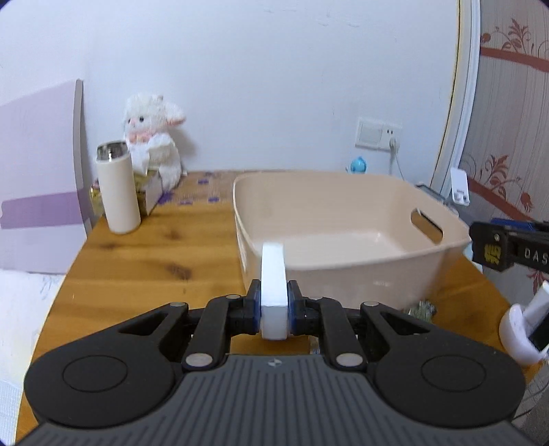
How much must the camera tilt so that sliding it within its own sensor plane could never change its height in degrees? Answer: About 58°.
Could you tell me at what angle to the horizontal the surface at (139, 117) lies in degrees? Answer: About 73°.
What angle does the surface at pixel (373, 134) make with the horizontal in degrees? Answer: About 90°.
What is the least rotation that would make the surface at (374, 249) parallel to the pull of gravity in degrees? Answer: About 88°.
